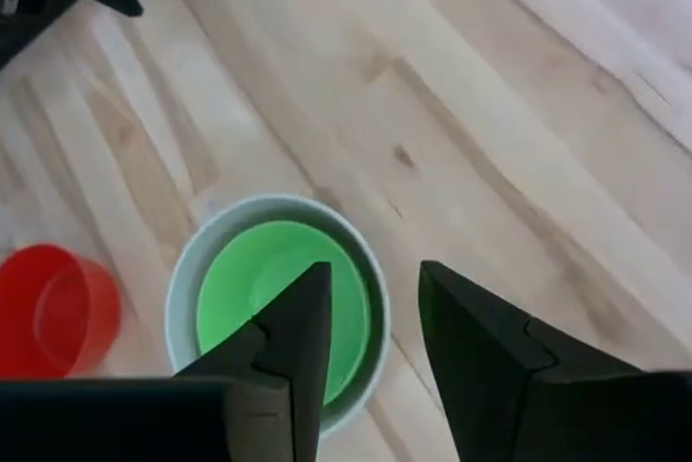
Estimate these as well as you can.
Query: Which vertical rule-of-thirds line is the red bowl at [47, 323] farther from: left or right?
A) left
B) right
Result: B) right
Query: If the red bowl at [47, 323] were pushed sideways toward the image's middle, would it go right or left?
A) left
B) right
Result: B) right
